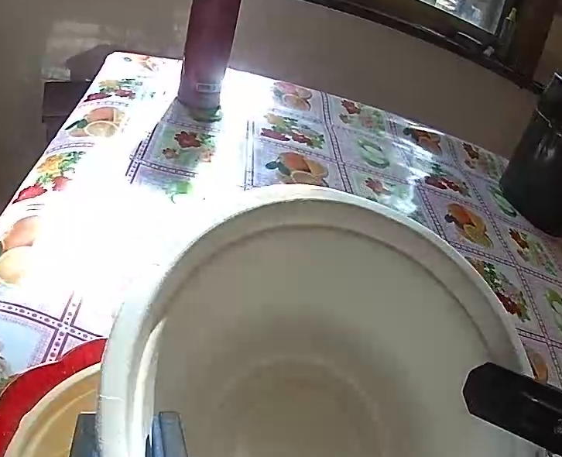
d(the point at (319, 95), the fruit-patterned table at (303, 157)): 0.253 m
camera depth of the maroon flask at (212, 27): 0.598 m
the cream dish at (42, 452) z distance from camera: 0.158 m
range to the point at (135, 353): 0.108 m
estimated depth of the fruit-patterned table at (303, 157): 0.624 m
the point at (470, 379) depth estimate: 0.154 m
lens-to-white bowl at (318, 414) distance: 0.174 m
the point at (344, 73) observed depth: 1.455 m
